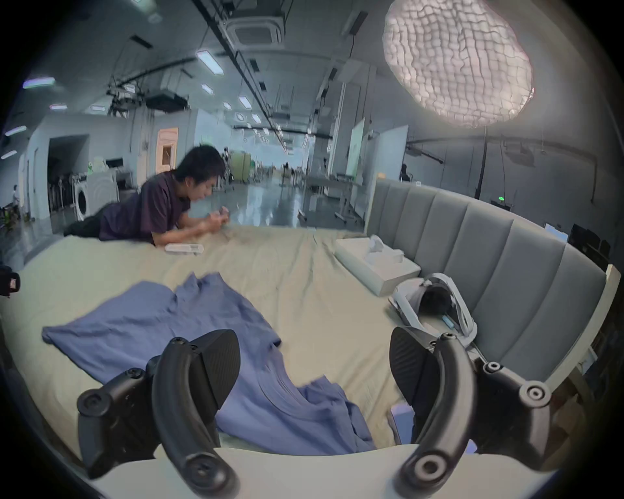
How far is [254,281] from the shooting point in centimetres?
51.4

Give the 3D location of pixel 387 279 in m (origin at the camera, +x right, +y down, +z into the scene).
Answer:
(0.229, 0.090, 0.523)

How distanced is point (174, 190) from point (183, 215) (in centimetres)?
23.4

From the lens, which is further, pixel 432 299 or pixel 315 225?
pixel 315 225

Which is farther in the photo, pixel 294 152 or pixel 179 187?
pixel 294 152

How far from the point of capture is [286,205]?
163.19 inches

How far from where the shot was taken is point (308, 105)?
18.744ft

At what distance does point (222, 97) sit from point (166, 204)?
739.5cm

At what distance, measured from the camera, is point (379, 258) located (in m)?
0.601

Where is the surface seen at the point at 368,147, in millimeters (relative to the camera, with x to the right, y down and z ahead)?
(1230, -2227, 3543)

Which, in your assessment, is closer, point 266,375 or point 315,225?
point 266,375

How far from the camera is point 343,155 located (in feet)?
17.331

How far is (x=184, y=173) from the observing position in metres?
0.616

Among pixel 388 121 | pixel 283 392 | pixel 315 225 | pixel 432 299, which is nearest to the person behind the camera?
pixel 283 392

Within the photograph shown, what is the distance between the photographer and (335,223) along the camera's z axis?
320.0cm

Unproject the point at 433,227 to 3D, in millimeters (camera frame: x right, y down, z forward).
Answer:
(420, -77, 548)

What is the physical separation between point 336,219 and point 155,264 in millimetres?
3268

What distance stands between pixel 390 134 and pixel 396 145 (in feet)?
1.183

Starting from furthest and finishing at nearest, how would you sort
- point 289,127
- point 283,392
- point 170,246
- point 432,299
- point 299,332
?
point 289,127
point 170,246
point 432,299
point 299,332
point 283,392

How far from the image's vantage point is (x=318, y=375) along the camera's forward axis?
28.1cm

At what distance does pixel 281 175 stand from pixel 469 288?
21.158 feet

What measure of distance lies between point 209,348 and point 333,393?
26.4 cm

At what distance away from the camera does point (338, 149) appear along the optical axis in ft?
17.092
